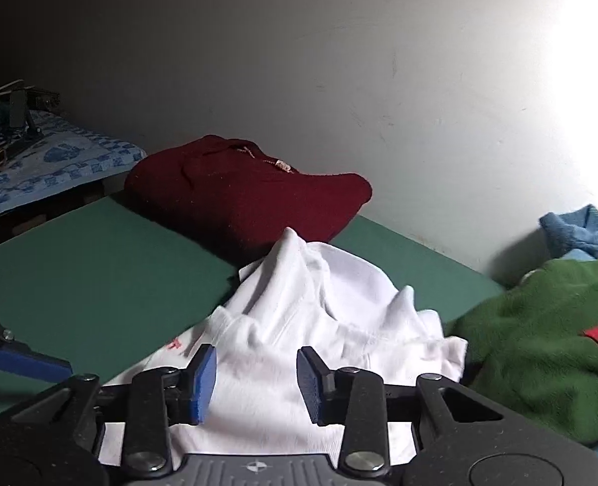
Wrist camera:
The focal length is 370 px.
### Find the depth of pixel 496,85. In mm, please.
394 millimetres

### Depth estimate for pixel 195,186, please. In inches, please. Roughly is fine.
16 inches

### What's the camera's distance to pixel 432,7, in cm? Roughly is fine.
39 centimetres

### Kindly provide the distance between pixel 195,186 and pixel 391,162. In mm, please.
271 millimetres

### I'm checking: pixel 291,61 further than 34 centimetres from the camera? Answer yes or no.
yes

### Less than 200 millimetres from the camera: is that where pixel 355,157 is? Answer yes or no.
no

